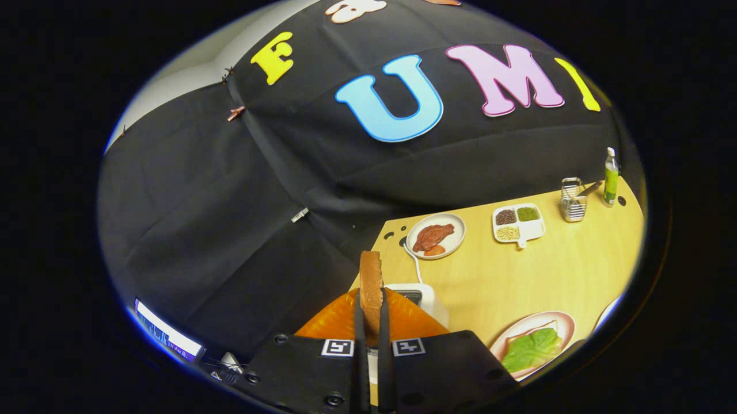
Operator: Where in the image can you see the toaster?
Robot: (423, 299)
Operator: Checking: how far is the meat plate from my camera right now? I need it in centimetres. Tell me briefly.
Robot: Depth: 57.7 centimetres.
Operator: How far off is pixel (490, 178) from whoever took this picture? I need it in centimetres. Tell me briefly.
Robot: 55.5 centimetres from the camera.
